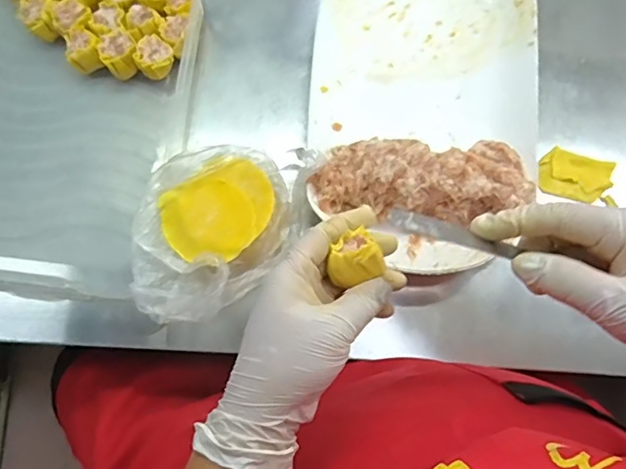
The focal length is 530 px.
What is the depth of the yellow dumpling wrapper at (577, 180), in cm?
48.2
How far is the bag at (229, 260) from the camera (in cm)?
44.6
